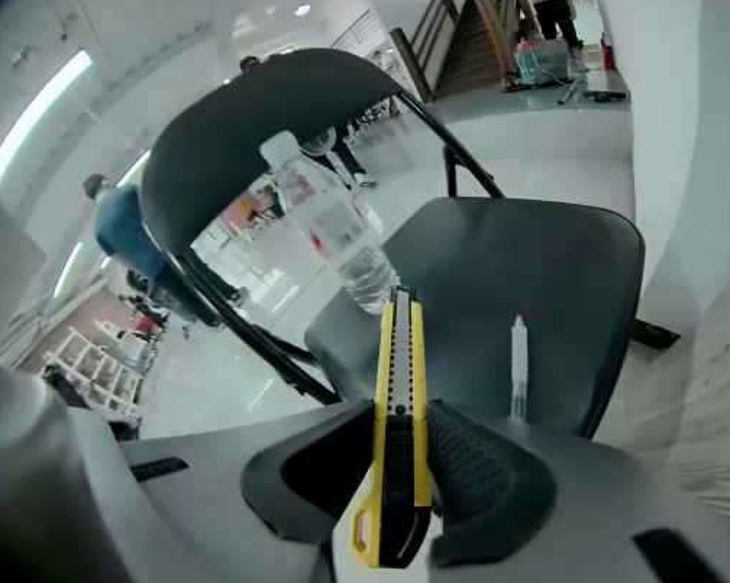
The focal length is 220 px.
<question>At which pixel can you see a bottle, and how far away, in inches?</question>
<answer>(329, 227), 8.2 inches</answer>
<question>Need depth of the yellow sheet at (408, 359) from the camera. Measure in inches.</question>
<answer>Not in this picture</answer>
<question>What distance is the surface at (401, 447) from the camera at? Measure in inches.</question>
<answer>3.0 inches</answer>
<question>Tell me the distance from the viewpoint to the surface at (496, 324). Measure in inches.</question>
<answer>7.7 inches</answer>
